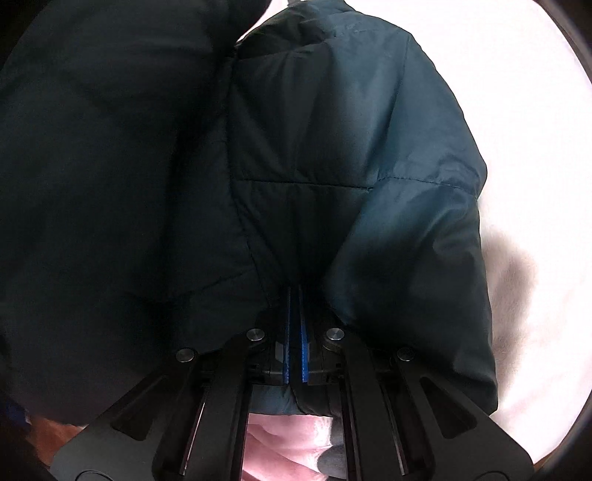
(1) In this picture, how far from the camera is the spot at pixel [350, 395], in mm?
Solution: 51 mm from the camera.
